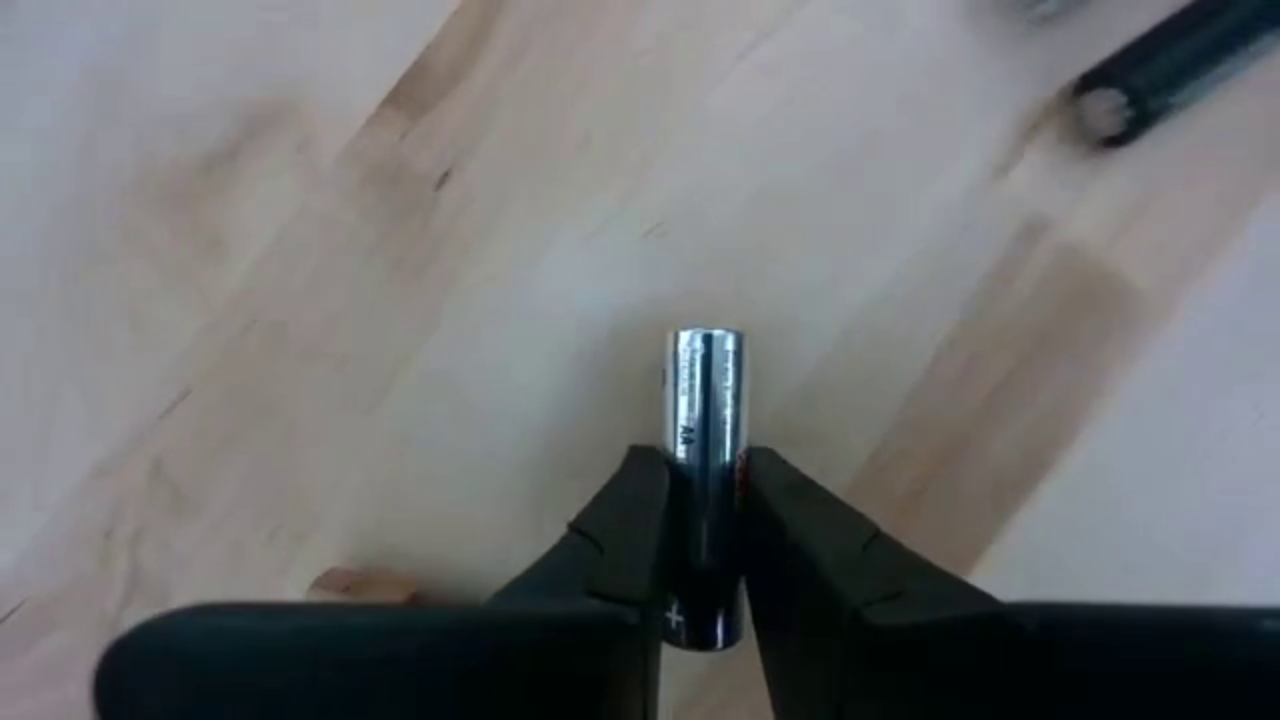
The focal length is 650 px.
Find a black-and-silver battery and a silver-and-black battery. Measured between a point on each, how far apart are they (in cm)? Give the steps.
Black-and-silver battery: pixel (1193, 51), depth ≈ 10.1 cm
Silver-and-black battery: pixel (705, 377), depth ≈ 9.7 cm
Difference across the image ≈ 9.2 cm
Depth difference = 10.1 − 9.7 = 0.4 cm
Total distance = √(difference across the image² + depth difference²) = √(9.2² + 0.4²) = 9.2 cm
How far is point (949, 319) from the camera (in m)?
0.112
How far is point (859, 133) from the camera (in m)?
0.112
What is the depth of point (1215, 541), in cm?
11.2
